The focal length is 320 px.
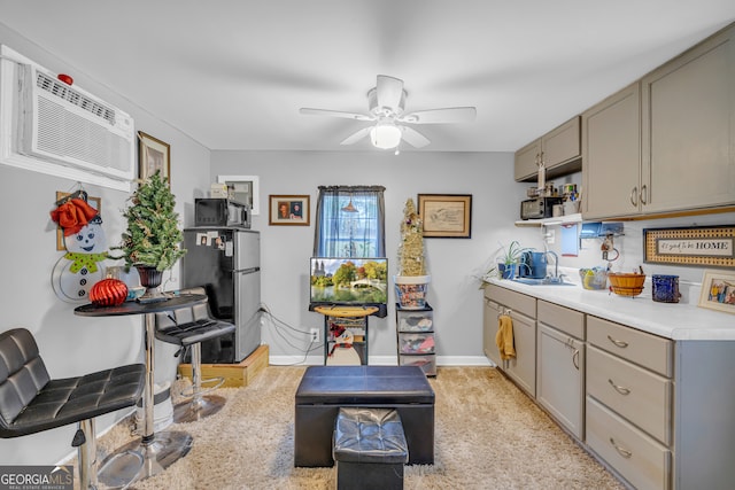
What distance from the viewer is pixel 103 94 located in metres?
2.16

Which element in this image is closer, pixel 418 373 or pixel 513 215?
pixel 418 373

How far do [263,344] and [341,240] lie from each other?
1440 millimetres

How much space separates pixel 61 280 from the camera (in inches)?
72.6

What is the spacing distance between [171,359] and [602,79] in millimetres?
3945

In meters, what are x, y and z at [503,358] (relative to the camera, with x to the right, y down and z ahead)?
(1.27, 1.06, 2.98)

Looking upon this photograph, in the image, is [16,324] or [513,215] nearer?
[16,324]

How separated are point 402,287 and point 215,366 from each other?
1.91 metres

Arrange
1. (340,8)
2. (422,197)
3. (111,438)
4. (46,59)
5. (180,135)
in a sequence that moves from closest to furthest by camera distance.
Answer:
(340,8)
(46,59)
(111,438)
(180,135)
(422,197)

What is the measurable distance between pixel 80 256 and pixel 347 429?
1896mm

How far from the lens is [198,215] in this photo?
299 cm

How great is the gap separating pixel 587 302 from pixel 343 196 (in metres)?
2.40

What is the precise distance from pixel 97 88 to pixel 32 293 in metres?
1.34

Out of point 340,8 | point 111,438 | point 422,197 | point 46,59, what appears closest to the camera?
point 340,8

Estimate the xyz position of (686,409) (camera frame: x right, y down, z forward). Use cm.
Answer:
(144, 74, 145)

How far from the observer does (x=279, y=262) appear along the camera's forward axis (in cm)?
355

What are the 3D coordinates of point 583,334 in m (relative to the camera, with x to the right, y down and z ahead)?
(1.36, 0.56, 2.02)

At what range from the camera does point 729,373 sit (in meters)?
1.46

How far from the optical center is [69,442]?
191cm

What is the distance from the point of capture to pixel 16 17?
150cm

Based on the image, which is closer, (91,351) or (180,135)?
(91,351)

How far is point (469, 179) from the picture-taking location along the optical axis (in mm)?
3562

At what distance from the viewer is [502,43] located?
1.63 metres
